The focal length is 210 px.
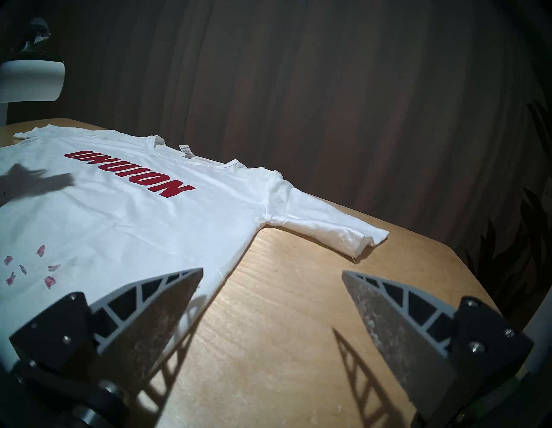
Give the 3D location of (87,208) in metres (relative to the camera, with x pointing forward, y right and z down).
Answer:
(0.175, -0.175, -0.004)

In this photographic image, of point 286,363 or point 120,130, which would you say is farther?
point 120,130

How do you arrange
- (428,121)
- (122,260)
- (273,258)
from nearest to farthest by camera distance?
(122,260)
(273,258)
(428,121)

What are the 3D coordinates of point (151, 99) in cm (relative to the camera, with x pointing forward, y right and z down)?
(108.8, -68.8, -64.0)

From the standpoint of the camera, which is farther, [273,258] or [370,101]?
[370,101]

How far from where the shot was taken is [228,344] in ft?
0.35

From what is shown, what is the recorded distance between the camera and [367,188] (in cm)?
92.8

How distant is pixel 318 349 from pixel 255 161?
1021 mm

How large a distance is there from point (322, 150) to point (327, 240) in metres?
0.81

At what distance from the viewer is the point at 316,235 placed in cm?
23.8

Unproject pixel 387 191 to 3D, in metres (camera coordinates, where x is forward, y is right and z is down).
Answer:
(0.901, 0.511, -0.092)

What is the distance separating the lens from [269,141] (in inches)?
40.17

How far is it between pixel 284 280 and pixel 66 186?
257 mm

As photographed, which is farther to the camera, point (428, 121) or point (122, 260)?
point (428, 121)

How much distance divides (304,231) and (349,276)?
13.9 centimetres

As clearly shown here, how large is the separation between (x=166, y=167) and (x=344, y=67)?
2.836 feet

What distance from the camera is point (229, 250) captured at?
0.590 ft

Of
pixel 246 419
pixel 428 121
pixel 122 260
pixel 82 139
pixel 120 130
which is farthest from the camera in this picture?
pixel 120 130

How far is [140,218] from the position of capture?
0.614 ft

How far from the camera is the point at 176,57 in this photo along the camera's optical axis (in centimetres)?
97.3

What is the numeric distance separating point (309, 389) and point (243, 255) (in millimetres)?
113

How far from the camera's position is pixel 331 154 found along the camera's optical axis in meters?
0.95

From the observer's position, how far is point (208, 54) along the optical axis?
3.102ft
